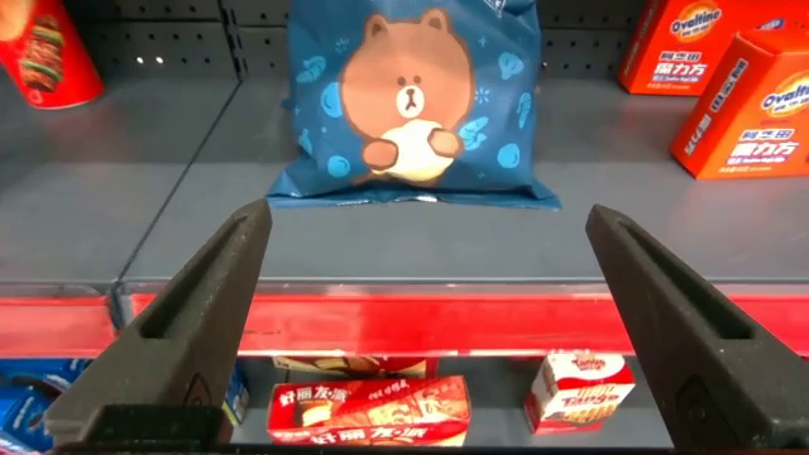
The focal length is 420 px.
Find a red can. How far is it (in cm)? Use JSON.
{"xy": [46, 61], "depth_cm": 38.0}
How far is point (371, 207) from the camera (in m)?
0.307
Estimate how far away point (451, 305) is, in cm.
25.3
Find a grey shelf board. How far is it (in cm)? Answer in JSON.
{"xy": [731, 225], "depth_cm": 29.8}
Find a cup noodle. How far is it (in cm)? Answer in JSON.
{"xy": [583, 384], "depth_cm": 51.3}
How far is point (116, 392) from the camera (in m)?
0.066
